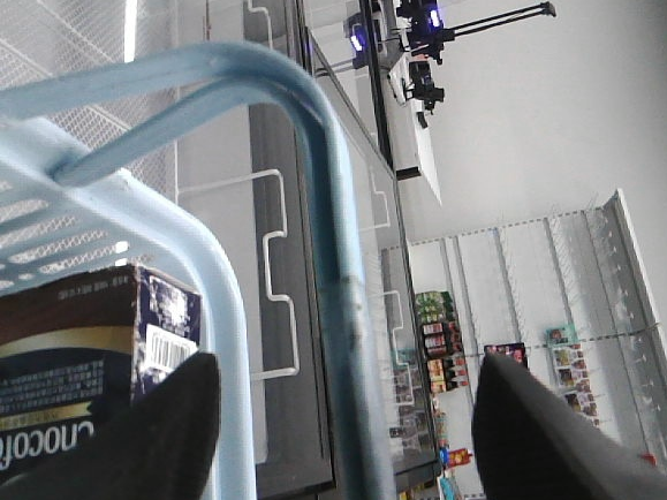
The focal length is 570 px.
> Which side edge of the frame is the cookies @ <88, 339> closest to: left or right? Answer in JSON.
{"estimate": "left"}
> If the image were flipped top to bottom before planning, on which side, right or left, would the cookies @ <88, 339> appear? Answer in JSON.
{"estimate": "left"}
